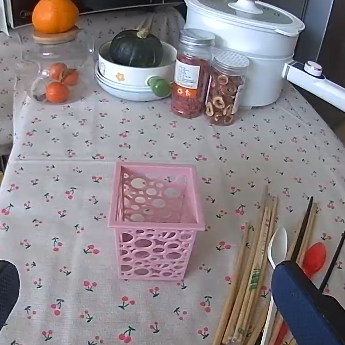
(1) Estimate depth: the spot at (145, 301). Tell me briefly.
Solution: Maybe 28.9 centimetres.
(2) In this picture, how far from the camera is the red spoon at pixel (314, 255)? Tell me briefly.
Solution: About 33.9 centimetres.
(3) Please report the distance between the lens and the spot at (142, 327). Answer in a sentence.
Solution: The spot at (142, 327) sits about 26.8 centimetres away.
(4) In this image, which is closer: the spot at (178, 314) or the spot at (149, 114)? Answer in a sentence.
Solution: The spot at (178, 314) sits closer.
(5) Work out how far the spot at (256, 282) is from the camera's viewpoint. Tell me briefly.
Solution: 30.8 centimetres or so.
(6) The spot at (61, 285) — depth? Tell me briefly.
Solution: About 28.8 centimetres from the camera.
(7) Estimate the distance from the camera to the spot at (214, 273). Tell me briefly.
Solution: Close to 32.2 centimetres.
